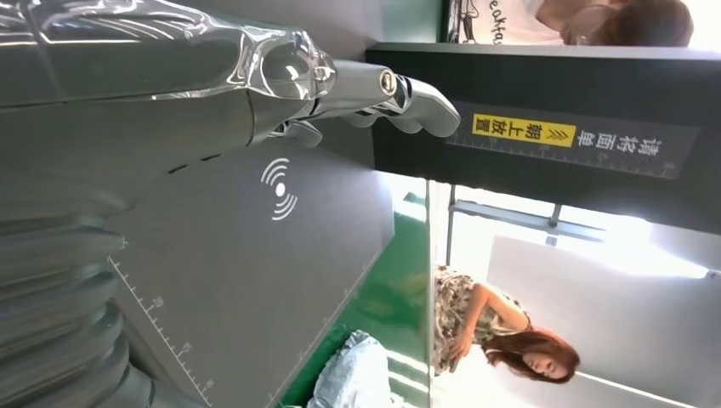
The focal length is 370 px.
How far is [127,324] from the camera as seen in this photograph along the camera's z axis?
0.705 ft
